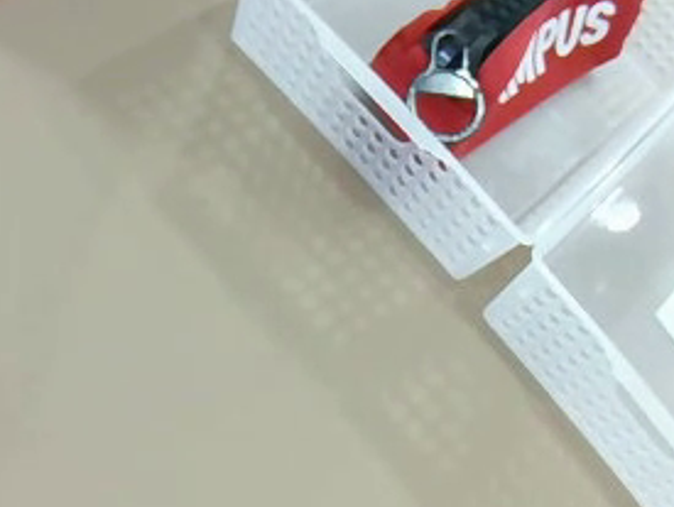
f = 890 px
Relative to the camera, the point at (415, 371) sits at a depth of 45.9 centimeters.
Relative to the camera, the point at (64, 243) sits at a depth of 42.0 centimeters.
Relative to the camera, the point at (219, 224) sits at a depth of 45.5 centimeters.
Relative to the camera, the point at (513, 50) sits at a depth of 47.6 centimeters.
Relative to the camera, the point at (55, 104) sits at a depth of 45.1 centimeters.
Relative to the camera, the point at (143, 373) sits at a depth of 40.6 centimeters.
